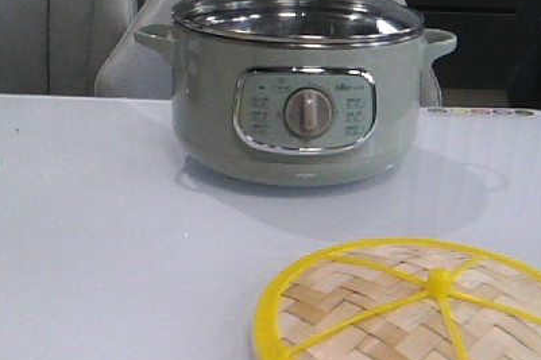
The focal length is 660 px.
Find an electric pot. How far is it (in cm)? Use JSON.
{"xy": [297, 68], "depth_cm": 54.4}
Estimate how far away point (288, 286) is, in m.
0.436
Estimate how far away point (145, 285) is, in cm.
47.1
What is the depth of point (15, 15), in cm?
146.8
